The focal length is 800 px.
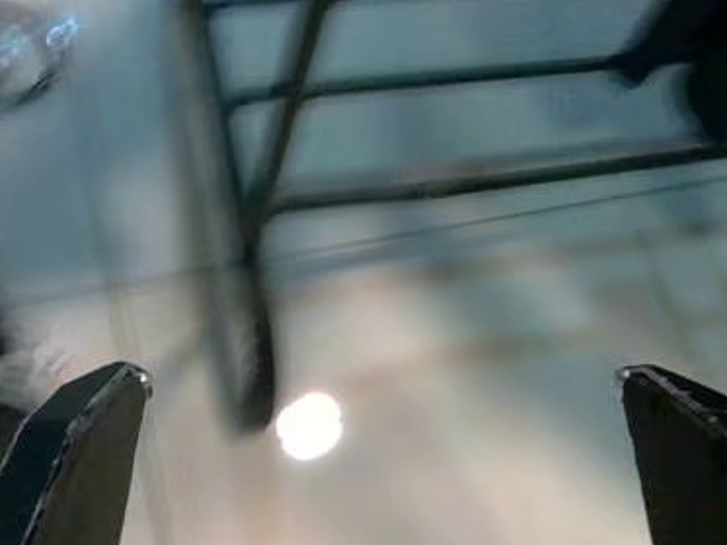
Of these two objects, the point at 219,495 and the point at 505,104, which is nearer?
the point at 219,495

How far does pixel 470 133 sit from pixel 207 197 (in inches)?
11.92

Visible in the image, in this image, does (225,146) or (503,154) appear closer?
(225,146)

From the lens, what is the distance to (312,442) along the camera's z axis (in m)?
0.74

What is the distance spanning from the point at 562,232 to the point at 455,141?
0.15 metres

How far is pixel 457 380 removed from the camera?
31.29 inches

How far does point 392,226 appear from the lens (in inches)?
32.83

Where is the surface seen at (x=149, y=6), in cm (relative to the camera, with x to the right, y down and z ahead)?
(-23.6, -29.2, 85.9)

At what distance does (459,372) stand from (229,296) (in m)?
0.24

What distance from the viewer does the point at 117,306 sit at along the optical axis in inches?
28.89

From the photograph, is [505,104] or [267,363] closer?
[267,363]

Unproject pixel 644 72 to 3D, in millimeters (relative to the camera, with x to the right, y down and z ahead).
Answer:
(256, -183, 734)

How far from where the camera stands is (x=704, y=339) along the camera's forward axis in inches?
34.16

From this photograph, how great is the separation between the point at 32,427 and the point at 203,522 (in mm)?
643

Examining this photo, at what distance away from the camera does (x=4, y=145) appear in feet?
2.52

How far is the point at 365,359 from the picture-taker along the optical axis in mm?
780

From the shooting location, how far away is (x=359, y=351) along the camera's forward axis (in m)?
0.78

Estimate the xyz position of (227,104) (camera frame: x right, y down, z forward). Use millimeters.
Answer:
(-121, -148, 689)

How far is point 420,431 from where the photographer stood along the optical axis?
768 mm

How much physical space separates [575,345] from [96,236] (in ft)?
1.64

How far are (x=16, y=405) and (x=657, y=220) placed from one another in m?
0.70
